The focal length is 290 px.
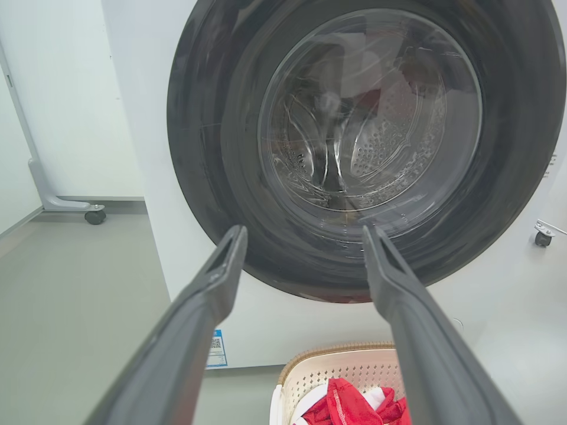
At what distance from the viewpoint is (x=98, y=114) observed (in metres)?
1.085

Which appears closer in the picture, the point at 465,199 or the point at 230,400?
the point at 465,199

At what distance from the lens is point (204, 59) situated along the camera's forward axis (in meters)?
0.292

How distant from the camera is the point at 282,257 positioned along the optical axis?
1.339 ft

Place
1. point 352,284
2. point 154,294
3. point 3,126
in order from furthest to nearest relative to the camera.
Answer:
point 3,126 → point 154,294 → point 352,284

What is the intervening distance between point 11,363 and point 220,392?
0.464 metres

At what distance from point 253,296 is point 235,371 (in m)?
0.243

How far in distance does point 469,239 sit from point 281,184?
0.956 feet

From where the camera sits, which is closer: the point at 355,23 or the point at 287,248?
the point at 355,23

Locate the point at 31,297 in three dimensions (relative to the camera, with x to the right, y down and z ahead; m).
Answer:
(-0.691, 0.233, 0.793)

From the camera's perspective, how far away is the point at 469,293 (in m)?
0.475

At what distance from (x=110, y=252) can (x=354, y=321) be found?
0.874m

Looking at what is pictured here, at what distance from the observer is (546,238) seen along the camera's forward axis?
99.6 centimetres

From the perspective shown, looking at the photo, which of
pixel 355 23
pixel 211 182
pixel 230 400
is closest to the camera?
pixel 355 23

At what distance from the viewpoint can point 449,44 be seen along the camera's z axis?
31.4cm

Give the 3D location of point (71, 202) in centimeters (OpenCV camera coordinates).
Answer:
(-89.2, -4.0, 124.6)

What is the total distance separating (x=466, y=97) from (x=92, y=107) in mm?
1188

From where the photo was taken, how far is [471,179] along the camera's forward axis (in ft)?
1.283

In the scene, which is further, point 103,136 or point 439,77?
point 103,136

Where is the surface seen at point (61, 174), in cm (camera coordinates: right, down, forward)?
(-89.6, -15.3, 119.8)

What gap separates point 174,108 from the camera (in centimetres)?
31.6

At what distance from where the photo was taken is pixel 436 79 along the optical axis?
349 millimetres

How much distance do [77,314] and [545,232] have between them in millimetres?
1642
